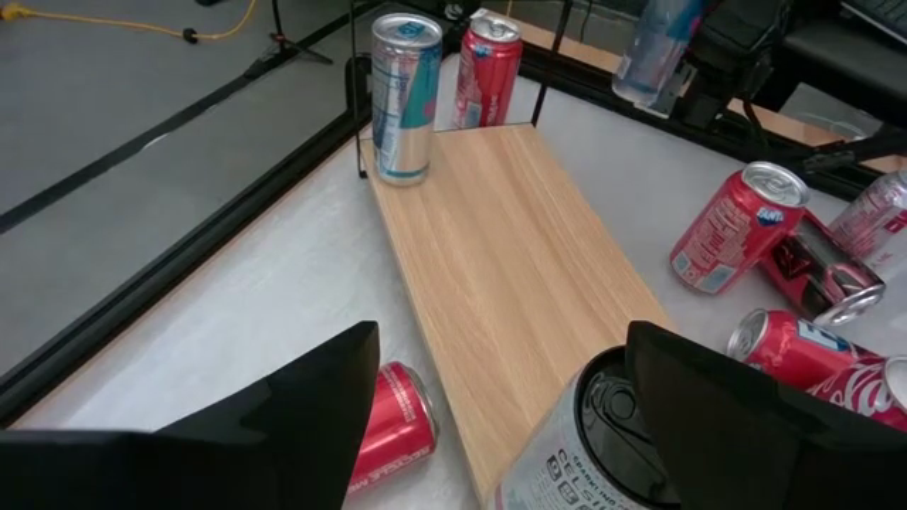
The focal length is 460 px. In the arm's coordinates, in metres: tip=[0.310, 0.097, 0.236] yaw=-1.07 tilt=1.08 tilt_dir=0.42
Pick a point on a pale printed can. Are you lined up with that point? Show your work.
Pale printed can: at (588, 454)
Spot straight below the gripper: below the picture
Offset right in the picture ~ 0.035 m
Offset up in the picture ~ -0.011 m, after correcting for the viewing angle (in raw pixels, the point is above the landing spot)
Picture right, in the arm's axes = (cos(yaw), sin(yaw)) = (cos(-1.07), sin(-1.07)) = (0.480, -0.877)
Picture up, in the arm's axes = (-sin(yaw), cos(yaw)) = (0.877, 0.480)
Move = offset right * picture right + offset up * picture up = 0.035 * (0.480, -0.877) + (-0.011) * (0.877, 0.480) = (0.007, -0.036) m
Target = tip + move = (0.310, 0.097) + (0.007, -0.036) = (0.317, 0.061) m
Length of the move = sqrt(0.007**2 + (-0.036)**2) = 0.037 m
Lined up (within 0.02 m)? 0.037 >= 0.02, so no
